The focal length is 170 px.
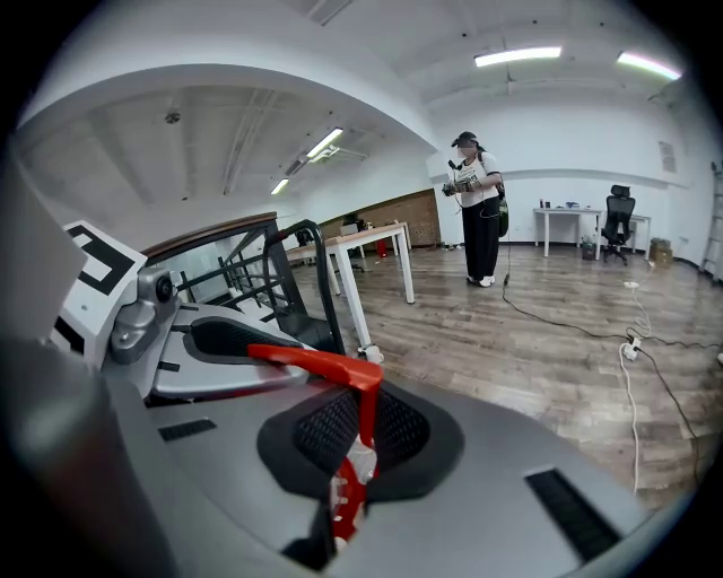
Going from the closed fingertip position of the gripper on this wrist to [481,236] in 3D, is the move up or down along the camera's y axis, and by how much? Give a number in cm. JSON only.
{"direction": "up", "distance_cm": 56.5}

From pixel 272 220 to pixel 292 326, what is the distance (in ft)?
2.154

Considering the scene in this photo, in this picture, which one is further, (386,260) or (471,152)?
(386,260)

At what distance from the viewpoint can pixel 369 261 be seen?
4.175m

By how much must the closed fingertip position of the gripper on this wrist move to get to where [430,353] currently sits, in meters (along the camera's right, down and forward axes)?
(0.414, 0.333, 0.846)

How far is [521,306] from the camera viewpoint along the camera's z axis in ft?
3.607

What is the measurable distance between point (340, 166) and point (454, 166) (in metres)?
4.518

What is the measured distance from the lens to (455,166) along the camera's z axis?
1.402 meters

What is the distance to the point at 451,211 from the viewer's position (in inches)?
132.49

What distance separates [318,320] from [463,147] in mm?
1888

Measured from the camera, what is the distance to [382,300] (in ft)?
5.996

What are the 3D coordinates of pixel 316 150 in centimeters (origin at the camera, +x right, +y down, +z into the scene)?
(-106.4, -319.0, 318.6)

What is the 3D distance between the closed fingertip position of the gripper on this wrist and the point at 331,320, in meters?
0.374

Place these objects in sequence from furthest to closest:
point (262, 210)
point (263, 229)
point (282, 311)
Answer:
1. point (262, 210)
2. point (263, 229)
3. point (282, 311)

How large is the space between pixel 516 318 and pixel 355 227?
1365 mm

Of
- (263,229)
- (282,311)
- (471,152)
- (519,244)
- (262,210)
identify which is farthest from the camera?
(262,210)

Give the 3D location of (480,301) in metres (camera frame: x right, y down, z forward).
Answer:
(1.035, 0.106, 1.332)

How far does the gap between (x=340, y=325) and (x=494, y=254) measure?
164.5 centimetres

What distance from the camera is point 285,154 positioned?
3659 mm

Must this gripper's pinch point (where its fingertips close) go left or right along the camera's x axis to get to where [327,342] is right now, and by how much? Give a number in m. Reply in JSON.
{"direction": "left", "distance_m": 0.110}

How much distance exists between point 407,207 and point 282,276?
13.407 ft

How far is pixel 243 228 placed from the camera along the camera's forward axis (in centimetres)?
79.0

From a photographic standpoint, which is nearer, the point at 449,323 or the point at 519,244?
the point at 449,323

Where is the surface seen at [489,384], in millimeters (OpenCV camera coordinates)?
(606, 454, 646)

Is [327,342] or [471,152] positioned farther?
[471,152]

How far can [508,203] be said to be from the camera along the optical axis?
2588mm

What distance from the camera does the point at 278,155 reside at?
3.615m
